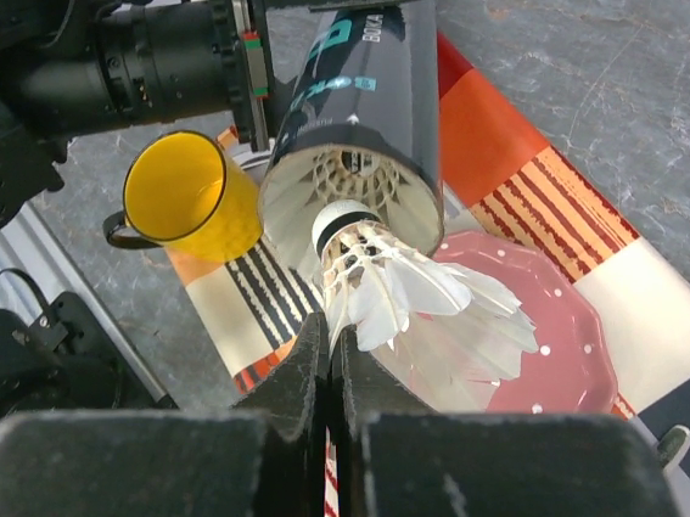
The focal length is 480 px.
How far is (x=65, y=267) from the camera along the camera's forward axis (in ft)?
1.52

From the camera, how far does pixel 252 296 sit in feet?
1.33

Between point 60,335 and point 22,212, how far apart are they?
159mm

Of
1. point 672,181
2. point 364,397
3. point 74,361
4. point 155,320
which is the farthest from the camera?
point 155,320

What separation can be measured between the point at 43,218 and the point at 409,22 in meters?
0.44

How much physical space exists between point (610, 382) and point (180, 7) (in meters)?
0.34

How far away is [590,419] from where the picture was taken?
3.5 centimetres

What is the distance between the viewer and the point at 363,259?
14.1cm

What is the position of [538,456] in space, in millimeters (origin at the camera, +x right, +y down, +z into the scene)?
(13, 14, 32)

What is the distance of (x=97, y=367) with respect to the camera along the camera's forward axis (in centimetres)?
39.1

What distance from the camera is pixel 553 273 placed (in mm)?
331

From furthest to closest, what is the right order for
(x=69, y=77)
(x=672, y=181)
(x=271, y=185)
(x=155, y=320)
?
(x=155, y=320), (x=672, y=181), (x=69, y=77), (x=271, y=185)

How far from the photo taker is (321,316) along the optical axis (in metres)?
0.14

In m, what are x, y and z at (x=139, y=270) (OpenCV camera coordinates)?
(-0.193, 0.011, 0.443)

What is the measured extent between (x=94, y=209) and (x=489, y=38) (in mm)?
409

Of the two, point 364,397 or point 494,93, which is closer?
point 364,397

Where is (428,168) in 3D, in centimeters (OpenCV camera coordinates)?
(3.0, -3.2, 17.0)

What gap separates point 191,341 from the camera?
1.353ft

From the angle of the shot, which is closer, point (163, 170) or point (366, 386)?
point (366, 386)

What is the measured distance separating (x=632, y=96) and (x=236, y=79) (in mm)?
311

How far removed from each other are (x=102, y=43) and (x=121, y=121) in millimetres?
37

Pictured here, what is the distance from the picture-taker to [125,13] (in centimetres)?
22.9

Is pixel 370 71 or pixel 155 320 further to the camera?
pixel 155 320
